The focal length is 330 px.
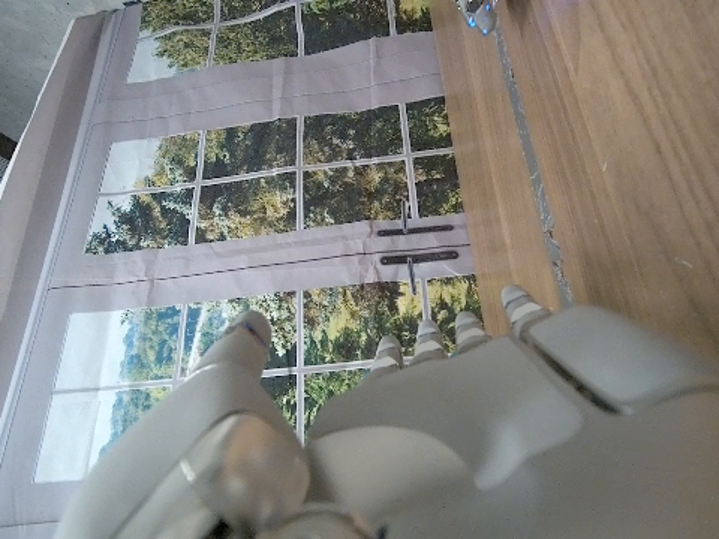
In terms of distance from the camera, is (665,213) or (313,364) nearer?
(665,213)

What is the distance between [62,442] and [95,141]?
532 mm

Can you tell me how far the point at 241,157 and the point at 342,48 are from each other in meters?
0.30

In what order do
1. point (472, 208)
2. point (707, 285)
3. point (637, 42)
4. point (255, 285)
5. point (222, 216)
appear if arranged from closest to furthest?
1. point (707, 285)
2. point (637, 42)
3. point (472, 208)
4. point (255, 285)
5. point (222, 216)

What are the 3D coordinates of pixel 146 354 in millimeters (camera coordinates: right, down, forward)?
(-340, 125, 545)

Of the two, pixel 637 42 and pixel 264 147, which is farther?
pixel 264 147

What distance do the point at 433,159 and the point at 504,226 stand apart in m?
0.28

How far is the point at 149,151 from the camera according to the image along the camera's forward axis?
69.0 centimetres

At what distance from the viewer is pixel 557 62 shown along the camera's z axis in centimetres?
21.8

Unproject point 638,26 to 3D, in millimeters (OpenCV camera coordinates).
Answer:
(125, -100, 147)

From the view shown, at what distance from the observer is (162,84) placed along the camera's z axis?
2.463ft

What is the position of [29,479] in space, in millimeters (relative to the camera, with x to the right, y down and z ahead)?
(-477, 281, 496)

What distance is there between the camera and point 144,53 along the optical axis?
2.608 feet

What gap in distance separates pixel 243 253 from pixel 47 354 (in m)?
0.35

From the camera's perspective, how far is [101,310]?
0.58 meters

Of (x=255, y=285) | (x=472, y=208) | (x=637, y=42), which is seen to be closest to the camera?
(x=637, y=42)

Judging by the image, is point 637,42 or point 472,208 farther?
point 472,208

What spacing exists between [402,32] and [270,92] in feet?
0.96

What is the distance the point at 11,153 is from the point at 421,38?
1.55m

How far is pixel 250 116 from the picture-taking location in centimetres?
68.3

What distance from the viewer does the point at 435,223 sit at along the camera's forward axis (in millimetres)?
552

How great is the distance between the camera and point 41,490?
0.49 m

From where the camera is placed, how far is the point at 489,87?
362mm
